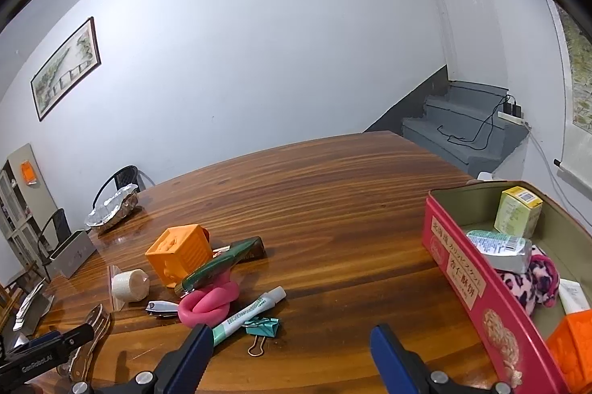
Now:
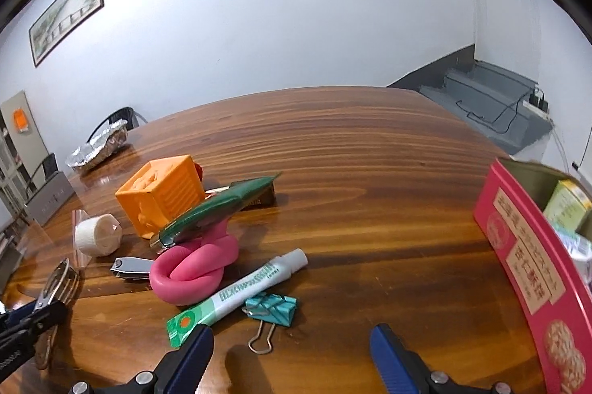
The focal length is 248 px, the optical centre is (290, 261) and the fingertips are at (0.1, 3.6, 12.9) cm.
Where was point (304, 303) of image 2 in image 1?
[284, 322]
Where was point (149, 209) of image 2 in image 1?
[172, 265]
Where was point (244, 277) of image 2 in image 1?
[243, 308]
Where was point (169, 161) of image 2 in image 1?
[184, 228]
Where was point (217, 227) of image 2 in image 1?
[223, 276]
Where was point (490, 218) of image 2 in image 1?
[431, 241]
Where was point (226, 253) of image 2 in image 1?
[230, 293]
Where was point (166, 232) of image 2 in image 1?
[187, 281]
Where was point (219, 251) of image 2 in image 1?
[225, 292]
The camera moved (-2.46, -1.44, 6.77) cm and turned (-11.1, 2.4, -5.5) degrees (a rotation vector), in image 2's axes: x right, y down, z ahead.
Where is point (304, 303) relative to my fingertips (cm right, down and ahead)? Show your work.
Same point in image 1: (284, 322)
Lens distortion: small
With the camera's turn undone = (284, 322) rotated by (11.1, -2.4, 5.5) degrees = (270, 272)
Disparity in x = 270 - 304 = -34 px
Pixels from centre = 270 - 290 = -20 px
Depth = (focal length * move right - pixels from centre * move ahead) / disparity = (248 * (-2.46) - (-20) * 6.77) / (-34) = (-610.08 - (-135.4)) / (-34) = -474.68 / (-34) = 14.0 cm
Right of the camera = (x - centre x) * depth / focal length = (304 - 290) * 14.0 / 248 = 0.8 cm
Down from the camera = (y - centre y) * depth / focal length = (303 - 261) * 14.0 / 248 = 2.4 cm
From the fingertips = (right, down, depth) - fingertips = (0.8, 2.4, 14.0) - (0.1, 3.6, 12.9) = (0.7, -1.2, 1.1) cm
Would closing now pinch that exact spot? maybe
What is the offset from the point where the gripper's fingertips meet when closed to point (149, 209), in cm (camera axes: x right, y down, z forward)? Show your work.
Same point in image 1: (172, 265)
Lens distortion: too large to triangulate
Depth ~ 16.9 cm
Right of the camera ~ -11.1 cm
Down from the camera ~ -4.1 cm
From the fingertips = (right, down, depth) - fingertips = (-11.1, -4.1, 16.9) - (0.1, 3.6, 12.9) = (-11.2, -7.7, 4.0) cm
Would closing now pinch that exact spot? no
